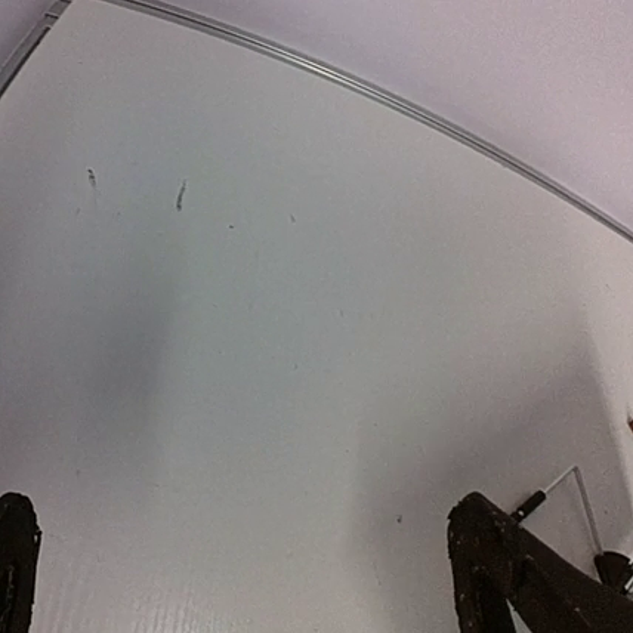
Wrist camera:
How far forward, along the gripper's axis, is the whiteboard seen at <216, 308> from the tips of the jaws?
Roughly 21.3 centimeters.
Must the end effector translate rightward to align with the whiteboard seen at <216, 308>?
No.
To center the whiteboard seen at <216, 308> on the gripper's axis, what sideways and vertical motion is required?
Left: 2.1 centimeters, then down: 7.1 centimeters.
